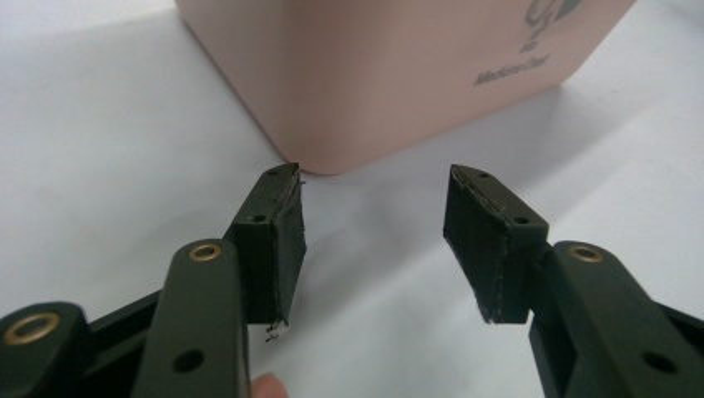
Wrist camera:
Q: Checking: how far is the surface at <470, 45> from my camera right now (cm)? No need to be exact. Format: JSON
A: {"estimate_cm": 14}
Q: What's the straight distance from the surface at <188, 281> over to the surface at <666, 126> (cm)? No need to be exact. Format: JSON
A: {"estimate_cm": 28}
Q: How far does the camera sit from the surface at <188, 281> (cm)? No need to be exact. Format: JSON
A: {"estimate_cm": 7}
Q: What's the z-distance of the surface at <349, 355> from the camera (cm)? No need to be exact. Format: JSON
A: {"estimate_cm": 12}
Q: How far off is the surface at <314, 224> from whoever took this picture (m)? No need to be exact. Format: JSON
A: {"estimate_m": 0.15}
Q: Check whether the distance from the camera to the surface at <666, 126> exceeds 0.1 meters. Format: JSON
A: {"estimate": true}
